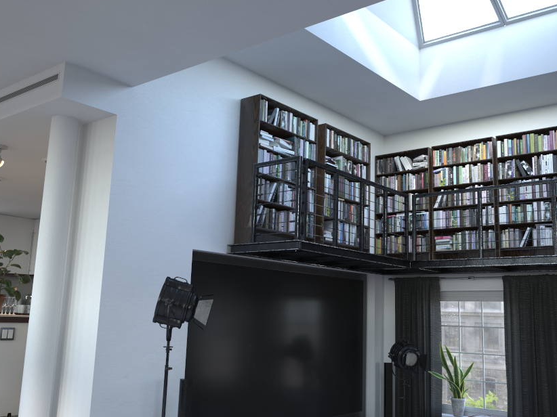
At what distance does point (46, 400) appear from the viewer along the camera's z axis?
202 inches

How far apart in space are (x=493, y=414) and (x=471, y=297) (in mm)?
1476

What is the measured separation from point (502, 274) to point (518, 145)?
1644mm

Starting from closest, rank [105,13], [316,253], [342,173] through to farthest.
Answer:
1. [105,13]
2. [316,253]
3. [342,173]

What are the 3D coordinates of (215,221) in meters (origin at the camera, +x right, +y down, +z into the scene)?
(-0.65, 0.14, 6.19)

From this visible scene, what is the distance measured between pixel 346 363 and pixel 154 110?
4.25 m

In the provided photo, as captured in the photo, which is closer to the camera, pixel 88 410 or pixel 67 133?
pixel 88 410

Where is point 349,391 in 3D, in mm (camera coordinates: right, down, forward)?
(938, 2424, 7929)

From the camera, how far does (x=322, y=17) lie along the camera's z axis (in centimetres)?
411

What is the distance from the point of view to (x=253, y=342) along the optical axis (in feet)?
21.8

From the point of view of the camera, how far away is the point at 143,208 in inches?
218

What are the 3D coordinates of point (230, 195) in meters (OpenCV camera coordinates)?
(-0.51, -0.14, 6.39)

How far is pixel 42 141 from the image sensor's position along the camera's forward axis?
6.36 metres

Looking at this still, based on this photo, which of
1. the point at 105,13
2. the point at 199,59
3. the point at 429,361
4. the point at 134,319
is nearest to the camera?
the point at 105,13

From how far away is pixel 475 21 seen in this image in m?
7.06

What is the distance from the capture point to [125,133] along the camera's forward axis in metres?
5.45

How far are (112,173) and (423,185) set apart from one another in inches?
176

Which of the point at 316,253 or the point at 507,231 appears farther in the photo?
the point at 507,231

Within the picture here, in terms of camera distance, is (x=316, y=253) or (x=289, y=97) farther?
(x=289, y=97)

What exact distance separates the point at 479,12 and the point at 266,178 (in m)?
3.20

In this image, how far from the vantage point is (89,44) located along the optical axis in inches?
185

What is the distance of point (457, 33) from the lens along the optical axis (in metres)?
7.26

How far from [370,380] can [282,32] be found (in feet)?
17.9
